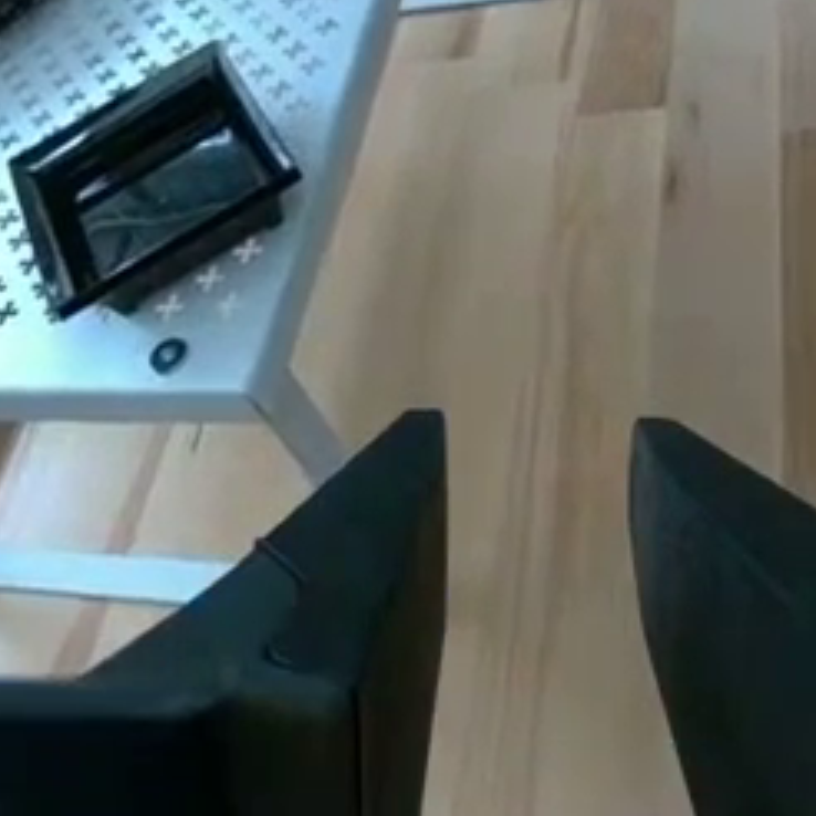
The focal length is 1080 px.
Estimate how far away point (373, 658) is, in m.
0.061
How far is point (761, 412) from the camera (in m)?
0.345
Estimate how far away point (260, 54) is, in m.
0.306
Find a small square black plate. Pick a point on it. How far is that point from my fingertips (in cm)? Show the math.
Where the fingertips would meet: at (557, 471), depth ≈ 11.0 cm
Small square black plate: at (154, 180), depth ≈ 27.7 cm
Forward = object depth − fingertip depth = 27.7 − 11.0 = 16.7 cm
Right of the fingertips ≈ -8.8 cm
Down from the fingertips ≈ -4.6 cm
Straight-line distance = √(forward² + right² + down²) = √(16.7² + (-8.8)² + (-4.6)²) = 19.4 cm
